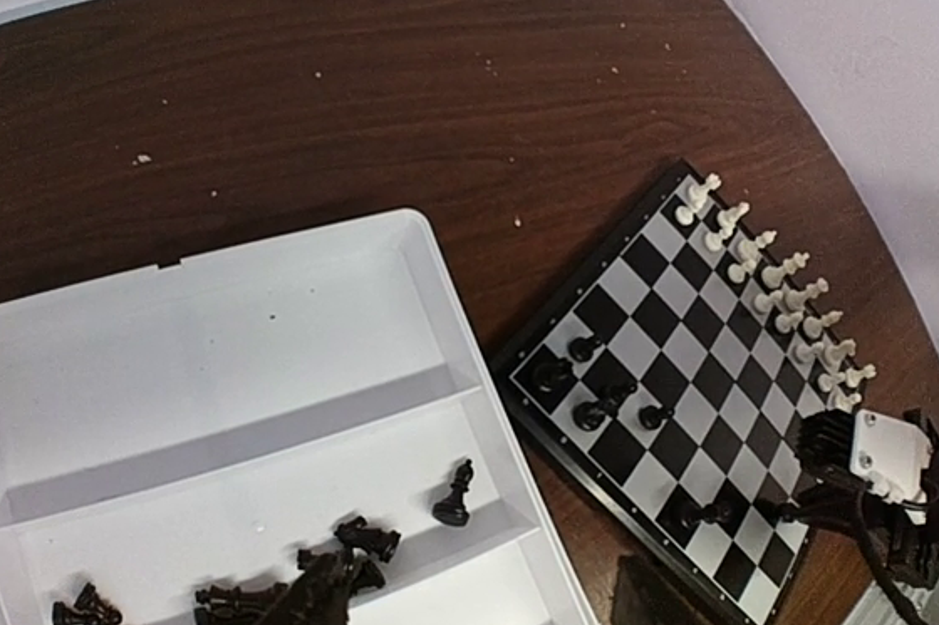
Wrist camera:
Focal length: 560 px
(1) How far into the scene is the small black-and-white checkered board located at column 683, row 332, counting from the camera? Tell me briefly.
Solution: 37.7 centimeters from the camera.
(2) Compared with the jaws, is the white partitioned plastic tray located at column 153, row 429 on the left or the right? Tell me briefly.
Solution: Confirmed: left.
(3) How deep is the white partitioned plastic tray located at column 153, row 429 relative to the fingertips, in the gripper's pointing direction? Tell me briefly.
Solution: 13.4 centimeters forward.
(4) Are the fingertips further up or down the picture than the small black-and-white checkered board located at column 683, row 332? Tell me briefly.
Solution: In the picture, the fingertips appear further down.
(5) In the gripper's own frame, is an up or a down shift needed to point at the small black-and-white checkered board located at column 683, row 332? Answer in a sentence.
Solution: Shift down.
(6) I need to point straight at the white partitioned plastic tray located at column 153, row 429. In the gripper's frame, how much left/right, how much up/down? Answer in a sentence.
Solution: It's 16.7 centimeters to the left and 8.0 centimeters down in the gripper's frame.
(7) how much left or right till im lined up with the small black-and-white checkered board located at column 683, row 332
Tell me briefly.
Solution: About 14.1 centimeters to the right, I think.
